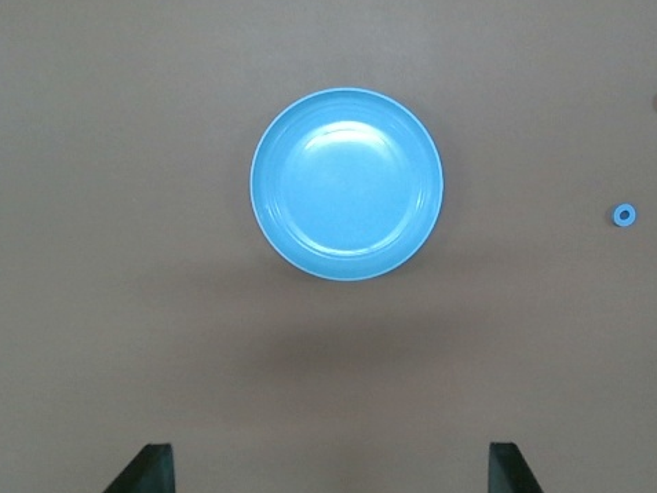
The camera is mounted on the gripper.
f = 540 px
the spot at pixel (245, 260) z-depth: 58.9 cm.
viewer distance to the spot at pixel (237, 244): 58.6 cm.
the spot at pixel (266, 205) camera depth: 55.9 cm.
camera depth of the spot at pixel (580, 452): 61.8 cm.
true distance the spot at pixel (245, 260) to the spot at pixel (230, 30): 23.7 cm.
